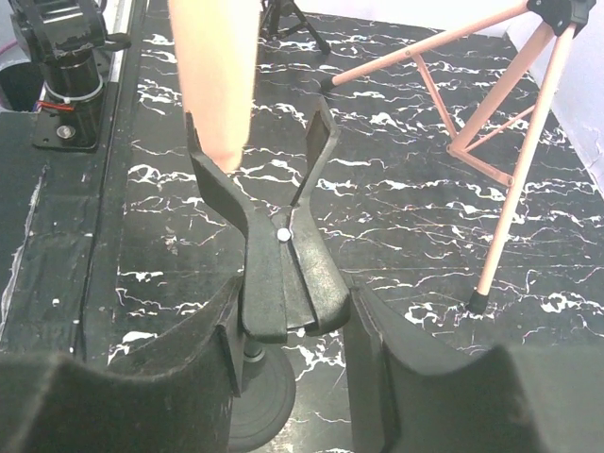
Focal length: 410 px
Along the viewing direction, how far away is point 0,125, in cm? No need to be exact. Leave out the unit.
48
